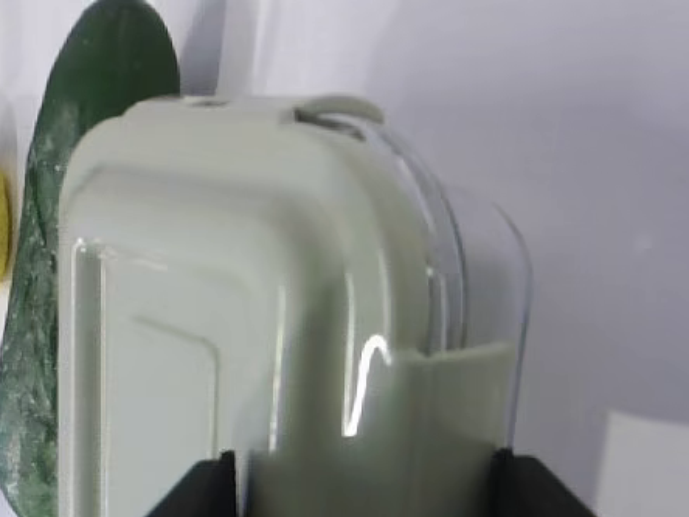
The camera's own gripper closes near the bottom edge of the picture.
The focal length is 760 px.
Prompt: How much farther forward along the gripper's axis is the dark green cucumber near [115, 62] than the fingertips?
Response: around 4.3 inches

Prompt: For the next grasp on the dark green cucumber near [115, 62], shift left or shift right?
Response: left

